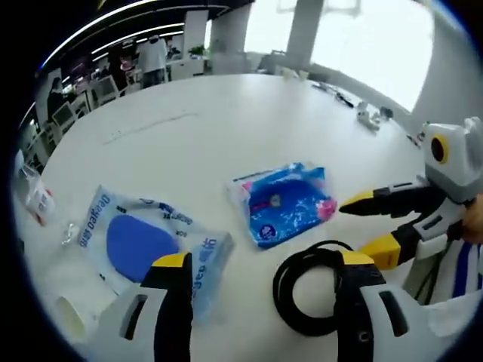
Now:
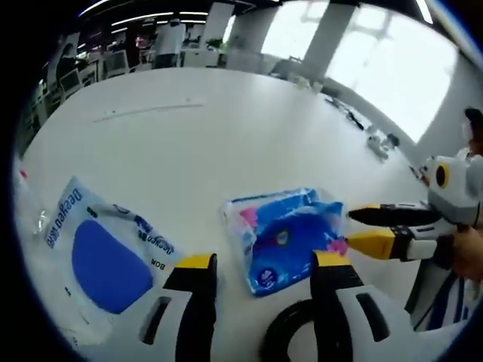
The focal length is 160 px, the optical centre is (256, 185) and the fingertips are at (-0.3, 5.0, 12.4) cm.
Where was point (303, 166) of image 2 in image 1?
[293, 146]
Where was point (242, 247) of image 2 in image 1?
[243, 212]
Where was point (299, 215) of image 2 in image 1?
[286, 181]
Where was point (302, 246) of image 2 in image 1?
[294, 206]
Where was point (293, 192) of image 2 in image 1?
[283, 168]
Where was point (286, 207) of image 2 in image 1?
[277, 178]
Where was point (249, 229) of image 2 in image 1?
[247, 197]
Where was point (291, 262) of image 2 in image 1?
[286, 219]
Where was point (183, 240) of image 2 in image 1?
[198, 213]
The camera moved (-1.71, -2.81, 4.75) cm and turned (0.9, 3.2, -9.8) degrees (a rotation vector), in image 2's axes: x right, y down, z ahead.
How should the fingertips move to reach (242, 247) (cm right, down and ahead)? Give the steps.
In image 1: (243, 212)
Lens distortion: too large to triangulate
Depth by eye ≈ 14.9 cm
Right of the camera ≈ -1.4 cm
Down from the camera ≈ 6.1 cm
From the fingertips = (right, down, depth) - fingertips = (-1.4, 6.1, 14.9) - (-0.3, 5.0, 12.4) = (-1.1, 1.1, 2.5) cm
Between the fingers? no
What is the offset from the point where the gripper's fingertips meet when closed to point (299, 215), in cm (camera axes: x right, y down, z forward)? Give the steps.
In image 1: (286, 181)
Lens distortion: small
Without the rotation = (286, 181) rotated by (-0.9, -3.2, 9.8) degrees = (277, 188)
Parallax in y = 188 - 215 = -27 px
Pixels from centre = 188 - 185 = 3 px
Depth = (focal length × move down - pixels from centre × move ahead) / parallax = (160 × (-2.81) - 3 × 4.75) / (-27) = (-449.6 - 14.25) / (-27) = -463.85 / (-27) = 17.2 cm
Right of the camera = (x - centre x) × depth / focal length = (299 - 256) × 17.2 / 160 = 4.6 cm
Down from the camera = (y - centre y) × depth / focal length = (215 - 185) × 17.2 / 160 = 3.2 cm
From the fingertips = (right, down, depth) - fingertips = (4.6, 3.2, 17.2) - (-0.3, 5.0, 12.4) = (4.9, -1.8, 4.8) cm
Between the fingers? no
